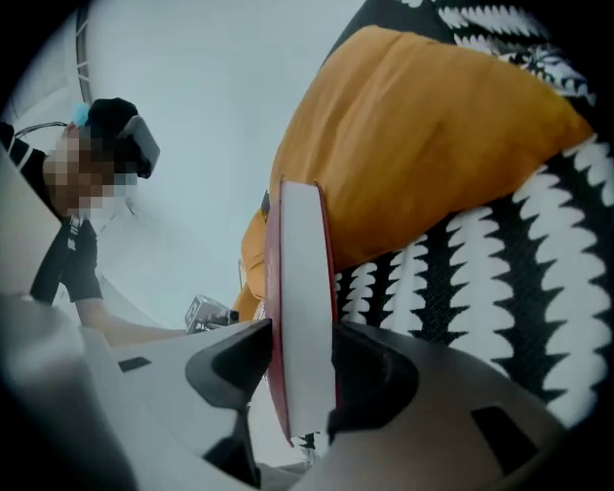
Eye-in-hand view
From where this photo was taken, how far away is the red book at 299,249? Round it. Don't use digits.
eleven centimetres
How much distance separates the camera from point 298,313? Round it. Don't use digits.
nine centimetres
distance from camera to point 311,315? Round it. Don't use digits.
nine centimetres
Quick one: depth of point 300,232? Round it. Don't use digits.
eleven centimetres
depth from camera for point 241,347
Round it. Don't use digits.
six centimetres
